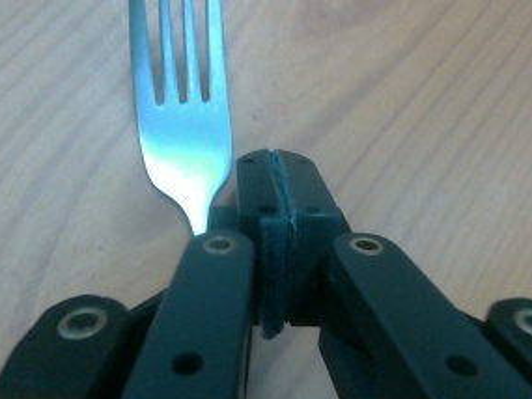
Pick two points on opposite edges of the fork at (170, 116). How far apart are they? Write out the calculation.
Real span: about 2.4 cm
Opposite edges: (136, 119), (229, 112)
Apparent span = sqrt((229 - 136)^2 + (119 - 112)^2) = 93 px
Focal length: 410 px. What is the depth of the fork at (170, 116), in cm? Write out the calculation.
Distance = focal length * real span / apparent span = 410 * 2.4 / 93 = 10.6 cm
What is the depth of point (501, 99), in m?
0.130
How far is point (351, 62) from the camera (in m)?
0.119
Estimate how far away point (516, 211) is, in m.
0.129
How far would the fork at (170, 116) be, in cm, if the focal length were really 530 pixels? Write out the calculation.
Distance = focal length * real span / apparent span = 530 * 2.4 / 93 = 13.7 cm
